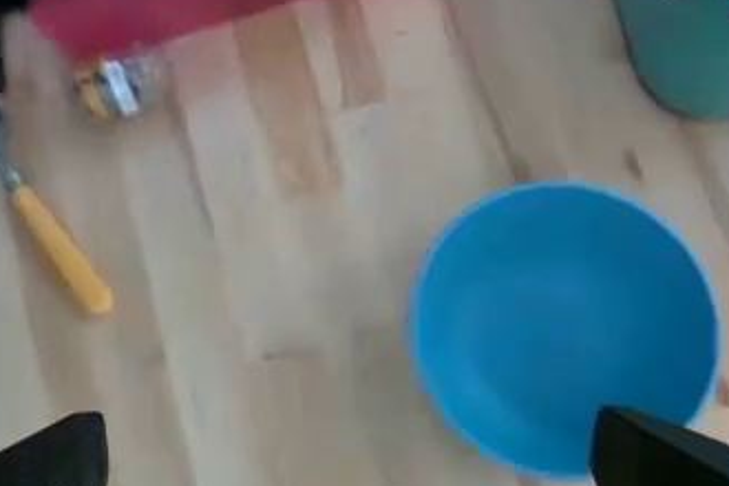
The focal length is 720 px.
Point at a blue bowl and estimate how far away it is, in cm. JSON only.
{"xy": [564, 321], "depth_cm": 41.2}
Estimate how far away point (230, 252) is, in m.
0.443
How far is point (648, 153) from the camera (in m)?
0.442
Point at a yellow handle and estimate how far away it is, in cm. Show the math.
Position in the image: (74, 266)
Edge pixels: (17, 187), (107, 313)
Size in the image = sqrt((107 - 17)^2 + (313 - 187)^2) = 155 px
Actual size ≈ 10.0 cm
Distance = focal length * actual size / size in the image = 720 * 10.0 / 155 = 46.5 cm
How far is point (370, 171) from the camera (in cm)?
45.0
